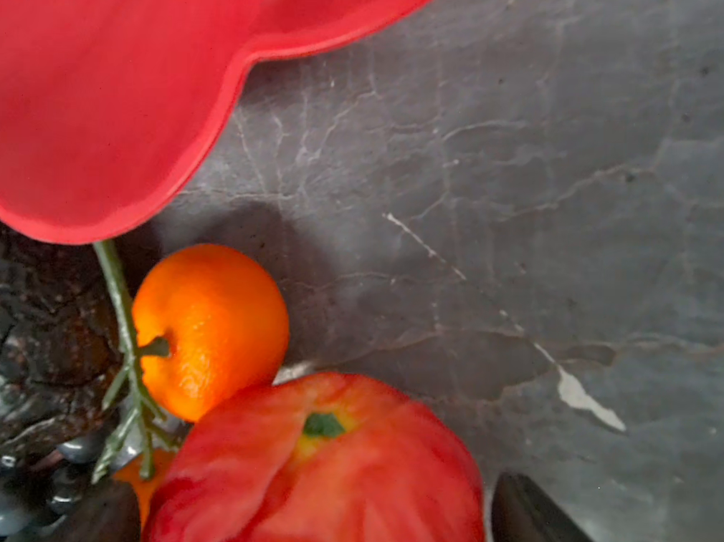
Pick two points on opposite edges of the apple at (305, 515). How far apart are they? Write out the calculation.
Actual size: about 5.8 cm
Opposite edges: (149, 515), (483, 515)
Apparent size = 483 - 149 = 334 px
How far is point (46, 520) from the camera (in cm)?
16.2
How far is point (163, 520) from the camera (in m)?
0.080
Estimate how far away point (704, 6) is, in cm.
9.1
